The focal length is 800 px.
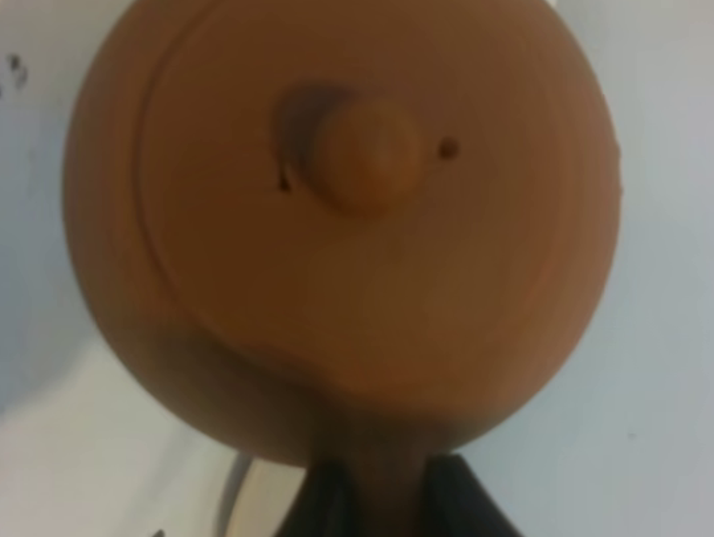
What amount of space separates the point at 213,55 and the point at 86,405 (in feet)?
0.406

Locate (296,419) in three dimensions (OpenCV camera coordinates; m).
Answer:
(-0.009, 0.022, 0.117)

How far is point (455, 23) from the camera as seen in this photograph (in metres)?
0.130

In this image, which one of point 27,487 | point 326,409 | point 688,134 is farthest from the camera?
point 688,134

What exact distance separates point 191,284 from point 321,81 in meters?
0.038

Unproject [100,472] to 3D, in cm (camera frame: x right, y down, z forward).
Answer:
(-7.4, 5.9, 22.8)

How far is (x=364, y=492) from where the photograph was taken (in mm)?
105

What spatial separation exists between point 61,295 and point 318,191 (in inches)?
3.92

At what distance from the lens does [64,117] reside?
18.0 centimetres

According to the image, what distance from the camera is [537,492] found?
1.830 feet

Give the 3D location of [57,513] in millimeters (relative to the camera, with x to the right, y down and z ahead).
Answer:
(-82, 67, 218)

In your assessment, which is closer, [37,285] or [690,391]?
[37,285]

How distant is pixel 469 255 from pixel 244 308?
0.035 metres

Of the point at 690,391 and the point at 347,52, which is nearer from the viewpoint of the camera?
the point at 347,52

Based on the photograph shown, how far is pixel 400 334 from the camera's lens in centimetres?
11.9

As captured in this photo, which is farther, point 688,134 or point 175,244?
point 688,134

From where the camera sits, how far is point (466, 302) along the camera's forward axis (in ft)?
0.398

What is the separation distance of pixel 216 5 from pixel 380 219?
0.141 ft

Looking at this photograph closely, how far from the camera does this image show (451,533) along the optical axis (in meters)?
0.086

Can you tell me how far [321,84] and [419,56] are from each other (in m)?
0.016

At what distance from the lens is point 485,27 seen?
13.1 cm

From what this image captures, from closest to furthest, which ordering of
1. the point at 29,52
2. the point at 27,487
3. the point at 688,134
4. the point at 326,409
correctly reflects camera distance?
the point at 326,409, the point at 29,52, the point at 27,487, the point at 688,134

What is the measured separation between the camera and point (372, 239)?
0.122 metres
